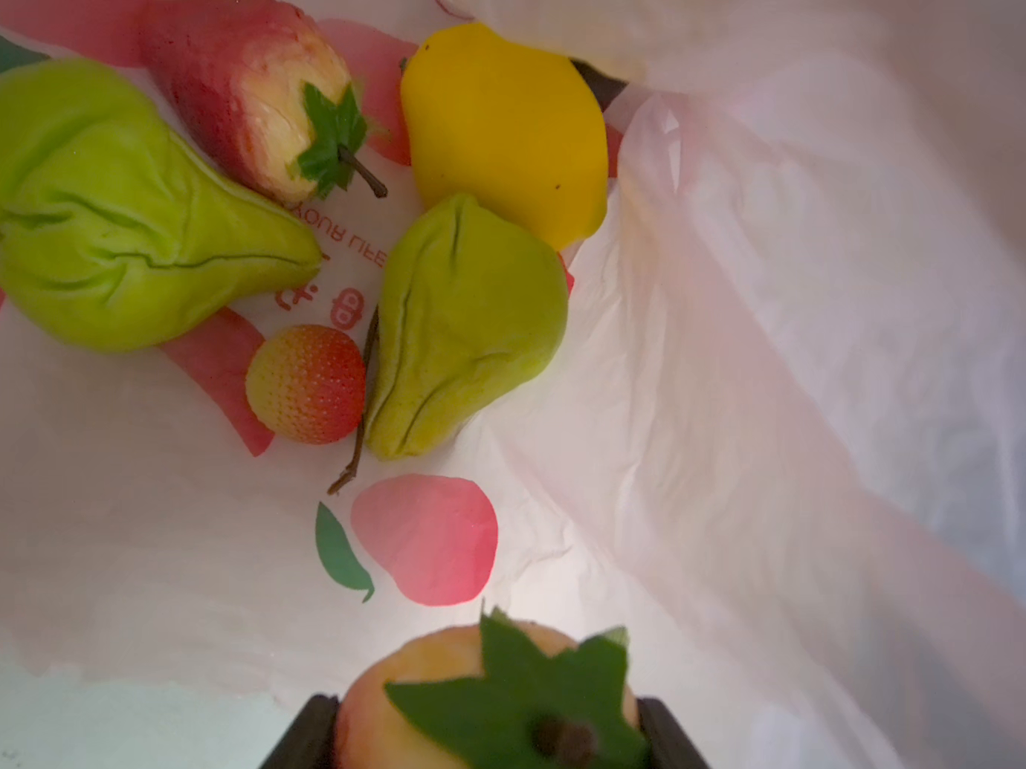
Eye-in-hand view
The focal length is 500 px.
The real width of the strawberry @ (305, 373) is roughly 3.7 centimetres.
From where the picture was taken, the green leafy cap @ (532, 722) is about 7.8 centimetres away.
